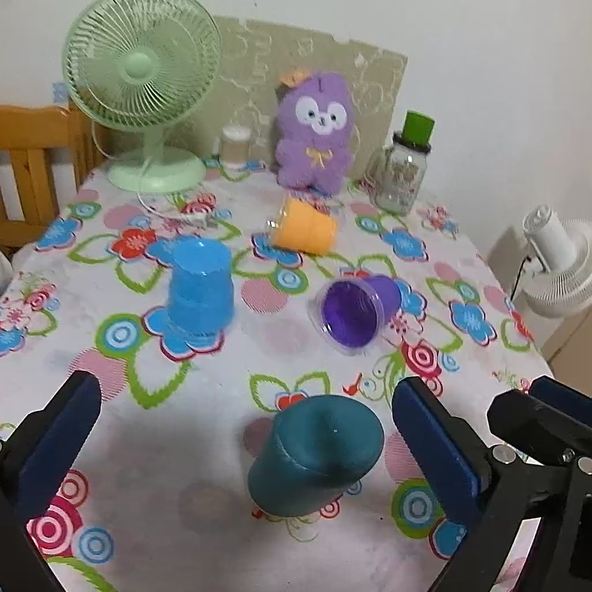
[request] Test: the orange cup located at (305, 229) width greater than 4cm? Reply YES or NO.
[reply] YES
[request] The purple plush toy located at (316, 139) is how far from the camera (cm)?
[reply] 55.9cm
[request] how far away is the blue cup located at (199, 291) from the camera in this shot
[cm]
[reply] 30.5cm
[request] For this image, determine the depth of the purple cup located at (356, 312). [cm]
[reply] 38.1cm
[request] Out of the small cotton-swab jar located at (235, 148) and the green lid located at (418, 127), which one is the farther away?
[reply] the small cotton-swab jar
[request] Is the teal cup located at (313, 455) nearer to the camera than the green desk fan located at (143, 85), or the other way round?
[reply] the teal cup
